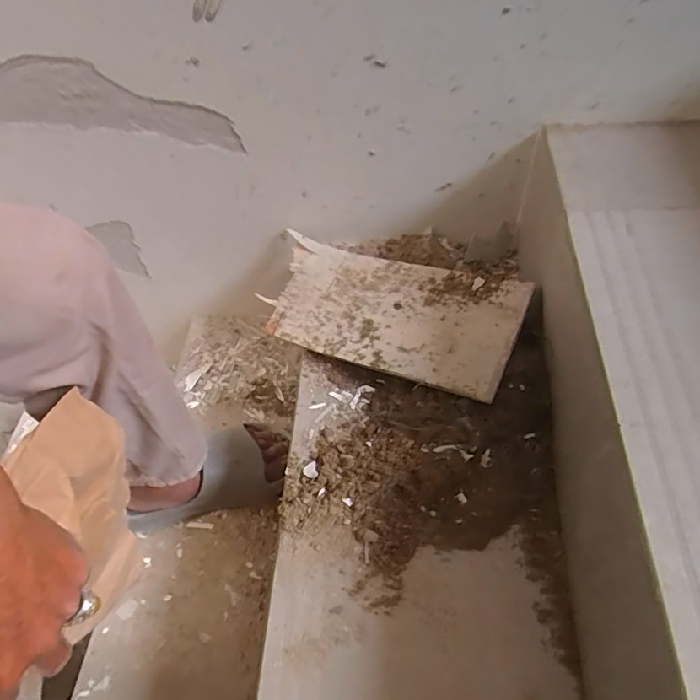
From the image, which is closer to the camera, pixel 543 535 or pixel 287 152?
pixel 543 535

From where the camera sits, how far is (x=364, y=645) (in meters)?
0.433

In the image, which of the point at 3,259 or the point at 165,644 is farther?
the point at 165,644

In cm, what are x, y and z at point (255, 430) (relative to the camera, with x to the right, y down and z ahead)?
(-14.0, 12.0, 71.0)

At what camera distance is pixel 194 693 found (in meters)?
0.578

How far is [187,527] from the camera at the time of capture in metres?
0.676

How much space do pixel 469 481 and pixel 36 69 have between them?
0.613 meters

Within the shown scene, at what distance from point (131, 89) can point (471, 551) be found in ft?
1.962

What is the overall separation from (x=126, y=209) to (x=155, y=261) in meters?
0.090

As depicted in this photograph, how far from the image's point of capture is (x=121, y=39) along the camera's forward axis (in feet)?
1.530

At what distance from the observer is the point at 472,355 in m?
0.505

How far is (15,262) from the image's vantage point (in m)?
0.289

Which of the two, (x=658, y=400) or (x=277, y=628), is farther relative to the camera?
(x=277, y=628)

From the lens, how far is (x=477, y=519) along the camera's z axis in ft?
1.551

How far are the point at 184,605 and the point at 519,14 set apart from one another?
76.4cm

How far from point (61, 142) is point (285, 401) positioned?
46.0 centimetres

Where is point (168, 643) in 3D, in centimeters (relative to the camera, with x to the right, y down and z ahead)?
(-23.2, 37.5, 61.0)

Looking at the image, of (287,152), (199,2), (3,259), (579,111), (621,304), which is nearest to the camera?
(3,259)

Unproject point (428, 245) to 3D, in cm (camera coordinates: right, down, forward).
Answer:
(10.9, -14.5, 66.1)

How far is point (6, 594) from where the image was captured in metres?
0.253

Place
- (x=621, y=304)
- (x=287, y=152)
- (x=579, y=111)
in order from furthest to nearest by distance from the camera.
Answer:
1. (x=287, y=152)
2. (x=579, y=111)
3. (x=621, y=304)

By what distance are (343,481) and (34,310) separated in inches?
12.44

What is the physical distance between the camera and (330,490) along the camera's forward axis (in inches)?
19.45
